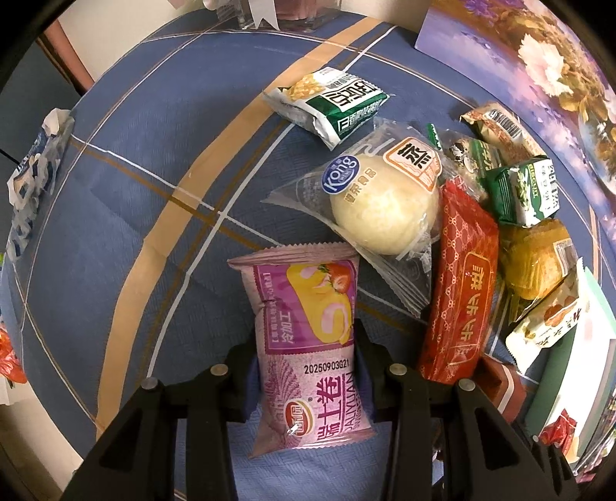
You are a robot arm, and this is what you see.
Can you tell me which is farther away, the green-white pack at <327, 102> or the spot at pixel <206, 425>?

The green-white pack at <327, 102>.

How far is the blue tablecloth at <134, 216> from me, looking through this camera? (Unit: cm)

13.5 cm.

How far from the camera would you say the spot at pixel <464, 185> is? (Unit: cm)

10.4 cm.

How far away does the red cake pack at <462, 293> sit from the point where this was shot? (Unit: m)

0.099 m.

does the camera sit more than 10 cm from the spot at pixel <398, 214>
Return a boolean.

False

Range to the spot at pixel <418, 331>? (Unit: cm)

12.3 cm.

